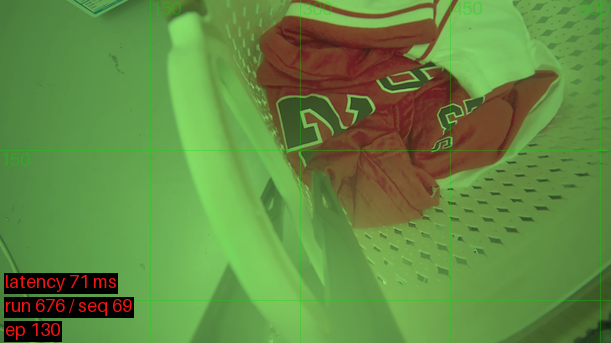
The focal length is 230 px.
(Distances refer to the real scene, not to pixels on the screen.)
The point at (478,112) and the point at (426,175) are 7 centimetres apart.
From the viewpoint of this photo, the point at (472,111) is 19 centimetres away.
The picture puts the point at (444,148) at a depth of 19 centimetres.
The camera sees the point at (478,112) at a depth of 19 centimetres.
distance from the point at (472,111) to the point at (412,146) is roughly 5 centimetres
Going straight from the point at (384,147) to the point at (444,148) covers 5 centimetres.
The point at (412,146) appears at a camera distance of 20 centimetres.
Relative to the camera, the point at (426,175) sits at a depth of 19 centimetres.
